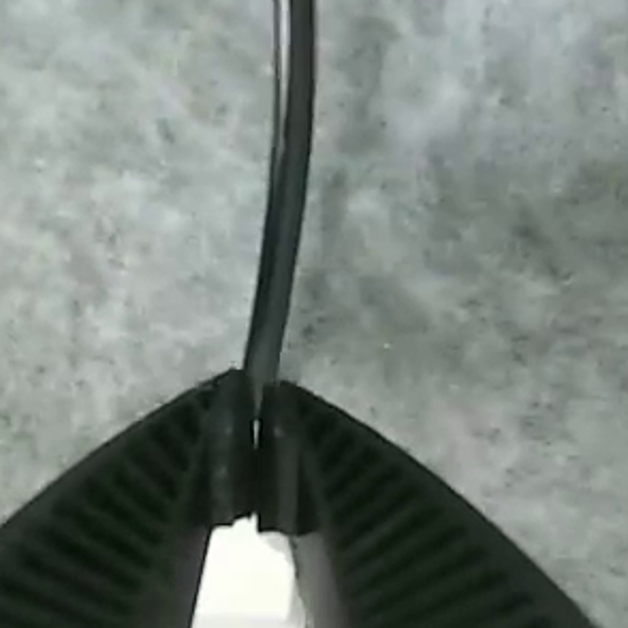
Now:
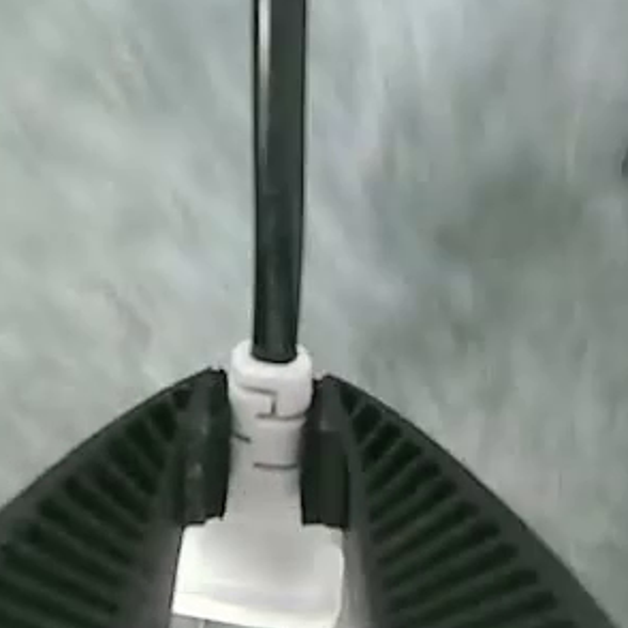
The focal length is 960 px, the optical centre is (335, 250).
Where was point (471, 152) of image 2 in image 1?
[584, 120]
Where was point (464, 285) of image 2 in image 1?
[534, 291]
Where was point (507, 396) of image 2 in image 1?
[558, 430]
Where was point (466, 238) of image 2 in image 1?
[550, 233]
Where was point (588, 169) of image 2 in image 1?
out of view
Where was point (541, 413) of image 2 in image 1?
[597, 456]
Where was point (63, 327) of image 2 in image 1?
out of view
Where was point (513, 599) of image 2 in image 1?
on the gripper
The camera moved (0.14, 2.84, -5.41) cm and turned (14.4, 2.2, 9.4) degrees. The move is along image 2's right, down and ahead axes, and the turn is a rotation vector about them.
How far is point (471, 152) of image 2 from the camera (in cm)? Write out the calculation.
Same point in image 1: (584, 120)
Lens distortion: small
Without the rotation = (584, 120) rotated by (-14.4, -2.2, -9.4) degrees = (539, 326)
Parallax in y = 326 − 152 = 174 px
Pixels from centre = 326 − 250 = 76 px
Depth = (focal length × move down − pixels from centre × move ahead) ÷ parallax = (960 × 2.84 − 76 × (-5.41)) ÷ 174 = (2726.4 − (-411.16)) ÷ 174 = 3137.56 ÷ 174 = 18.0 cm
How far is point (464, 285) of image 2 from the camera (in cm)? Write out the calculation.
Same point in image 1: (534, 291)
Lens distortion: small
Without the rotation = (534, 291) rotated by (-14.4, -2.2, -9.4) degrees = (527, 506)
Parallax in y = 506 − 285 = 221 px
Pixels from centre = 506 − 250 = 256 px
Depth = (focal length × move down − pixels from centre × move ahead) ÷ parallax = (960 × 2.84 − 256 × (-5.41)) ÷ 221 = (2726.4 − (-1384.96)) ÷ 221 = 4111.36 ÷ 221 = 18.6 cm
